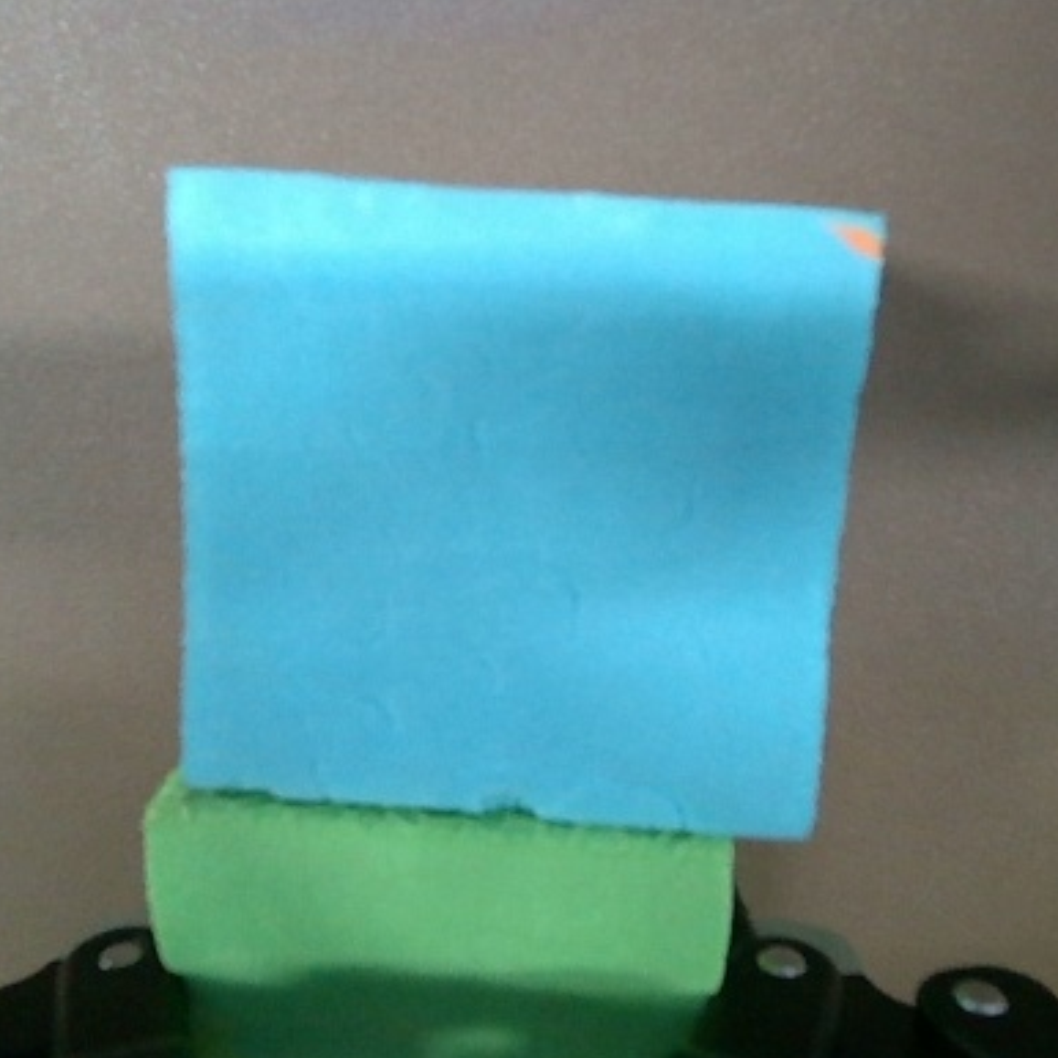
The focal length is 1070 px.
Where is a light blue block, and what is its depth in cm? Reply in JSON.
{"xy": [519, 439], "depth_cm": 8.5}
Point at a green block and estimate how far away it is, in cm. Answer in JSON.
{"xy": [275, 892], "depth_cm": 9.9}
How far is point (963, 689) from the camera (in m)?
0.155
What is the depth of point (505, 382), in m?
0.084
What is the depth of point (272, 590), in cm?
9.0
